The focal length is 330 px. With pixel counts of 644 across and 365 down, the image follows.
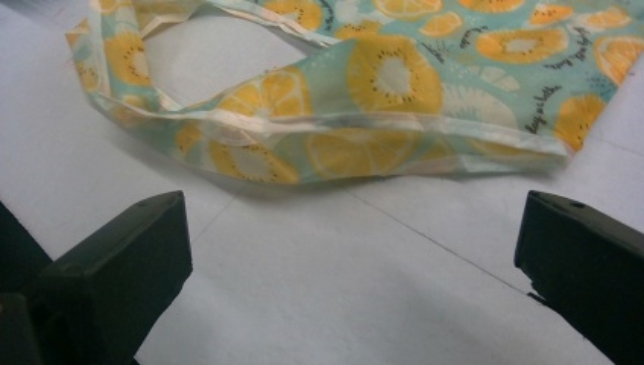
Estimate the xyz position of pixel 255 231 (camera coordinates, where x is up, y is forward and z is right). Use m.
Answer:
(-0.023, 0.155, -0.031)

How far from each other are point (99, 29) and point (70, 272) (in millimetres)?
201

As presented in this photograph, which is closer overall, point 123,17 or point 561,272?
point 561,272

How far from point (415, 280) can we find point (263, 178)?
7.8 centimetres

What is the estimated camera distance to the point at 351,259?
0.143 metres

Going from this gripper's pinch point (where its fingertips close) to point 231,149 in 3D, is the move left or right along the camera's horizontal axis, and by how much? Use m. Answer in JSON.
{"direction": "left", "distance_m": 0.048}

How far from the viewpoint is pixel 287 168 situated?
0.468ft

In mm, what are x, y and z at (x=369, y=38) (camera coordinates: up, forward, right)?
(55, 126, 19)

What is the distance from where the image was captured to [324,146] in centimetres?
13.7

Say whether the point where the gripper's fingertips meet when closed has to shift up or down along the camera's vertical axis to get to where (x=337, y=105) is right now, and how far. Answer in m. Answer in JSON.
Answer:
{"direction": "up", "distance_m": 0.036}

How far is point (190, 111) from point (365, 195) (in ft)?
0.290

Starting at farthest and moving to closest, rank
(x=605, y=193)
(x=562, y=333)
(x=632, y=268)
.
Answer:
(x=605, y=193) > (x=562, y=333) > (x=632, y=268)

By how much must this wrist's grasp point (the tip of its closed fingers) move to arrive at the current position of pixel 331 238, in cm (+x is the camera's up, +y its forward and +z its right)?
(-1.9, 3.7, -0.4)

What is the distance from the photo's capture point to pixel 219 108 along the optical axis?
0.143 m

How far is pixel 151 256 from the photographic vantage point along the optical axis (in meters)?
0.072

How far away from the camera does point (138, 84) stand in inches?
7.63

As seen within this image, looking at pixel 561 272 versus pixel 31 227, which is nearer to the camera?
pixel 561 272

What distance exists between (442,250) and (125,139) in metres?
0.185

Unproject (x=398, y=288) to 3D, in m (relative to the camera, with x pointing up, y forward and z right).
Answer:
(-0.043, 0.135, 0.032)

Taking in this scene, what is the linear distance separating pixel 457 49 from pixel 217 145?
0.156m

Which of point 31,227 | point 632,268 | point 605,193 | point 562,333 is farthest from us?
point 31,227

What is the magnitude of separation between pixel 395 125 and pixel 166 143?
0.116 m

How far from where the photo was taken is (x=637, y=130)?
16.4 cm

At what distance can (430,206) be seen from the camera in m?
0.152

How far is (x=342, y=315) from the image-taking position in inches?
5.17

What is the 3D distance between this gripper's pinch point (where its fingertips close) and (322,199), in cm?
4.8
